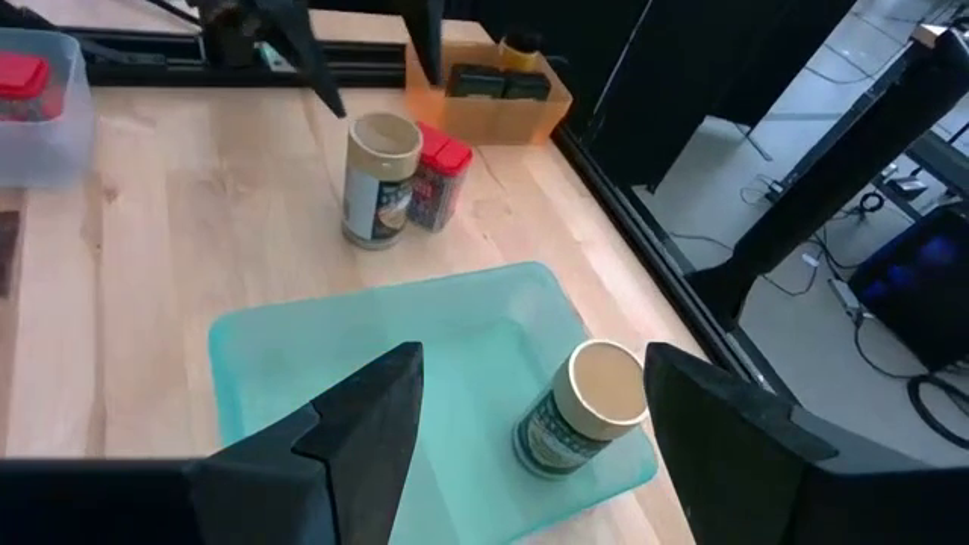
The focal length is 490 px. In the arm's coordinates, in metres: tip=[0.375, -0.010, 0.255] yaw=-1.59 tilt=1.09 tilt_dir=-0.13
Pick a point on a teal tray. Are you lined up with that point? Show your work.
Teal tray: pixel (492, 320)
Where the gripper would land if it went straight down: below the picture
Offset right in the picture ~ 0.046 m
Offset up in the picture ~ 0.200 m
Picture right, in the arm's axes = (cos(yaw), sin(yaw)) = (cos(-1.59), sin(-1.59)) = (-0.019, -1.000)
Picture up, in the arm's axes = (-sin(yaw), cos(yaw)) = (1.000, -0.019)
Move = offset right * picture right + offset up * picture up = 0.046 * (-0.019, -1.000) + 0.200 * (1.000, -0.019) = (0.199, -0.050) m
New position = tip + move = (0.375, -0.010) + (0.199, -0.050) = (0.574, -0.060) m
Distance to move = sqrt(0.199**2 + (-0.050)**2) = 0.205 m
Lined up (within 0.02 m)? 0.205 >= 0.02, so no
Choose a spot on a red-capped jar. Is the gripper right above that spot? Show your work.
Red-capped jar: pixel (445, 152)
Where the gripper would land if it went straight down: below the picture
Offset right in the picture ~ -0.015 m
Offset up in the picture ~ 0.315 m
Picture right, in the arm's axes = (cos(yaw), sin(yaw)) = (cos(-1.59), sin(-1.59)) = (-0.019, -1.000)
Picture up, in the arm's axes = (-sin(yaw), cos(yaw)) = (1.000, -0.019)
Move = offset right * picture right + offset up * picture up = -0.015 * (-0.019, -1.000) + 0.315 * (1.000, -0.019) = (0.315, 0.009) m
New position = tip + move = (0.375, -0.010) + (0.315, 0.009) = (0.690, -0.001) m
Distance to move = sqrt(0.315**2 + 0.009**2) = 0.315 m
Lined up (within 0.02 m)? 0.315 >= 0.02, so no
